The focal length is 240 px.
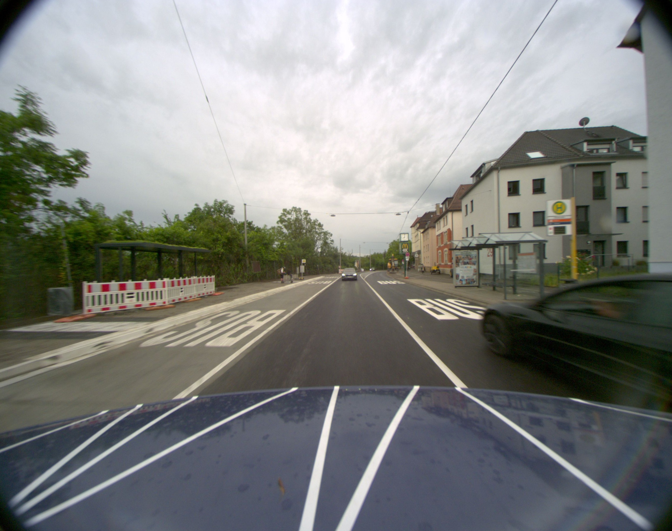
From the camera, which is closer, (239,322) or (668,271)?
(239,322)

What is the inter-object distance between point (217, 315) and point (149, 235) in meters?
9.96

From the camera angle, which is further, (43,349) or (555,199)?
(555,199)

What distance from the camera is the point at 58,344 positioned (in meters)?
5.16

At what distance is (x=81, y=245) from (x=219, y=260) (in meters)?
11.2

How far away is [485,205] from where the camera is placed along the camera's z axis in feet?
76.5

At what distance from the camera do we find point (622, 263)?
19.6 m

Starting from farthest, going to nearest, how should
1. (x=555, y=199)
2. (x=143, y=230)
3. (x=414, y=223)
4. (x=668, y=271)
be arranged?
(x=414, y=223)
(x=555, y=199)
(x=143, y=230)
(x=668, y=271)

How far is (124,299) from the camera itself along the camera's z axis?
11182 millimetres

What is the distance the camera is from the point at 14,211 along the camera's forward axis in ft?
27.5

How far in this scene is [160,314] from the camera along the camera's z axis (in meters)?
8.22

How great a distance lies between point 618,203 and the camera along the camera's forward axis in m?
19.6

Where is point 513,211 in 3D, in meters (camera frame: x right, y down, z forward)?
(15.53, -4.97, 20.80)

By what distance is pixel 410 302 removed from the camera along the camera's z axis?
10.5 m

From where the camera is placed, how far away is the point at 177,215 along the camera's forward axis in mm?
17022

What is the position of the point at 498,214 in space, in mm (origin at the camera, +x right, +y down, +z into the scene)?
(14364, -4792, 21033)

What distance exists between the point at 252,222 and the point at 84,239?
32.1 meters

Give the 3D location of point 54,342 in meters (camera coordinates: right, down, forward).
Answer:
(-6.36, 1.67, 5.30)

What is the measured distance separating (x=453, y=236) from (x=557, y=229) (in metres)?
30.2

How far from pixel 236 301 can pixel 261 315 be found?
321 centimetres

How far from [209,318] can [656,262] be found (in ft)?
52.6

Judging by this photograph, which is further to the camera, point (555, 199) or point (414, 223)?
point (414, 223)

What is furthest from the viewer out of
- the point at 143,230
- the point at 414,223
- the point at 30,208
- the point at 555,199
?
the point at 414,223
